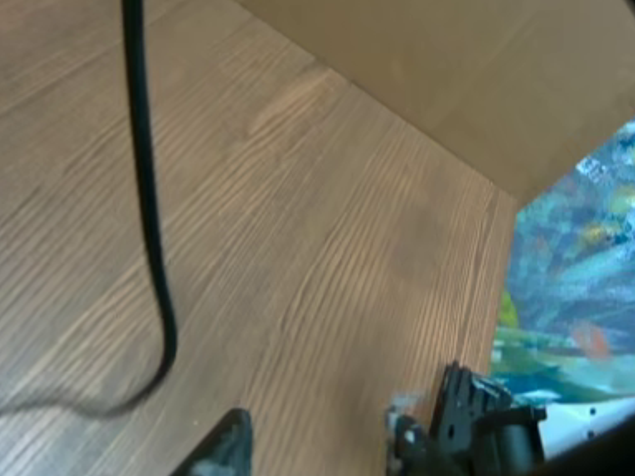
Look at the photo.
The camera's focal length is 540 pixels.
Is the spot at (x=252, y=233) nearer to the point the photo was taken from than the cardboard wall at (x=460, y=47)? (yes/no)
Yes.
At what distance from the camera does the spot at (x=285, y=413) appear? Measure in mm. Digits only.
530
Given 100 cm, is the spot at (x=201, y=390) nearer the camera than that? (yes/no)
Yes.
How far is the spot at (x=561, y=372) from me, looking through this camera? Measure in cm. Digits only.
116.6
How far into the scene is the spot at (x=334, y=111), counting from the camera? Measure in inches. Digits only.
33.2
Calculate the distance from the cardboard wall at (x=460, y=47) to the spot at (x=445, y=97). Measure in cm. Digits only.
8.4
